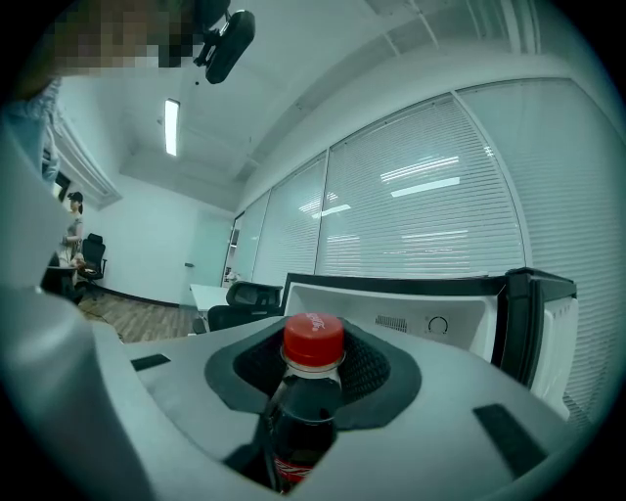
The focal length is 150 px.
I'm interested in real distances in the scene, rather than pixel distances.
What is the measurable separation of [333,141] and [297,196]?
622 millimetres

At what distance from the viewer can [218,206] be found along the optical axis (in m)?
3.053

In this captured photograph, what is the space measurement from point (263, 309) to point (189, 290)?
295.7 centimetres

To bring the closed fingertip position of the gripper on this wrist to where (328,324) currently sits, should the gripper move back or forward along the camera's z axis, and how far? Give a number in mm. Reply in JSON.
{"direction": "back", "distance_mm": 32}

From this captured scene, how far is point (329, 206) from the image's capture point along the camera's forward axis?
105.4cm

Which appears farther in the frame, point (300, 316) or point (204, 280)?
point (204, 280)

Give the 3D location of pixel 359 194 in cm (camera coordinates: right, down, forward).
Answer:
(29.1, -32.2, 88.8)

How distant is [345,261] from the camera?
0.838 metres

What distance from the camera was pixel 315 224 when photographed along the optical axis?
111.6 centimetres

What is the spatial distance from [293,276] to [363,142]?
44.68 inches

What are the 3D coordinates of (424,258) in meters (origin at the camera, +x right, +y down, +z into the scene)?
(0.473, 0.059, 0.546)

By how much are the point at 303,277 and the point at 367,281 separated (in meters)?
0.151

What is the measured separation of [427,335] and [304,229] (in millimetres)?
1048

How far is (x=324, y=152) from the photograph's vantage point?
1.294 meters

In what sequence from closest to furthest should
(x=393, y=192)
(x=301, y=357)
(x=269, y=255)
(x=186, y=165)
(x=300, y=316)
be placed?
(x=301, y=357) < (x=300, y=316) < (x=393, y=192) < (x=269, y=255) < (x=186, y=165)

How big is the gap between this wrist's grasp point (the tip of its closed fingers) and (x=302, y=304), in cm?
27.6

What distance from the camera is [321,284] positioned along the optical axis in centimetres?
29.0

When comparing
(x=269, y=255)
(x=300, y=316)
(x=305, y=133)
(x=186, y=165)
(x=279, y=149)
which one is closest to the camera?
(x=300, y=316)

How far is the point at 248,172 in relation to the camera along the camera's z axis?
3179 millimetres

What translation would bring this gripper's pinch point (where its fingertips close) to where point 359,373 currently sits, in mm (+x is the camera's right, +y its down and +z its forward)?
(31, 14, -45)

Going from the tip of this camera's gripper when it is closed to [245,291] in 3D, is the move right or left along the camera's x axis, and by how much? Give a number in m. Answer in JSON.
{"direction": "left", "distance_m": 0.365}

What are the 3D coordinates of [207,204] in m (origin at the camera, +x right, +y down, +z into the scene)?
(-2.402, -0.909, 2.886)

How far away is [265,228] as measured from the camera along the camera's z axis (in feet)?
5.849

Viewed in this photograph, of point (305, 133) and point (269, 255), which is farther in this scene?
point (305, 133)

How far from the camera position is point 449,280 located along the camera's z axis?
0.145 meters

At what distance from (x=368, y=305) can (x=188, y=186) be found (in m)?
3.959

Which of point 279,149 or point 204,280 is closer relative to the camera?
point 279,149
